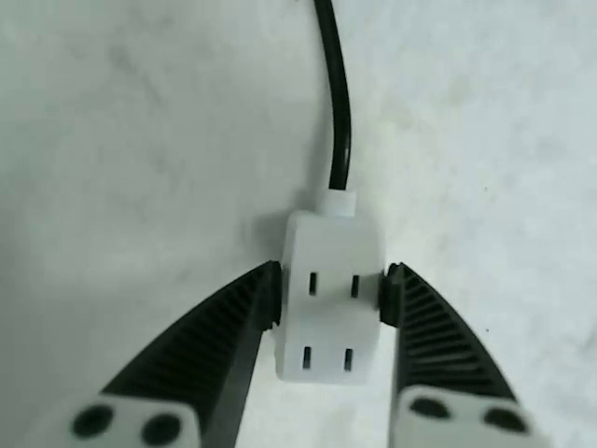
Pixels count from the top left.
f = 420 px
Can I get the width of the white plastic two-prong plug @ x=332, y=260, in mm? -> 28 millimeters
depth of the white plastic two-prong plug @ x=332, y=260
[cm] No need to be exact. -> 12 centimeters
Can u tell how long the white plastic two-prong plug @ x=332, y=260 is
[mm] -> 58 millimeters
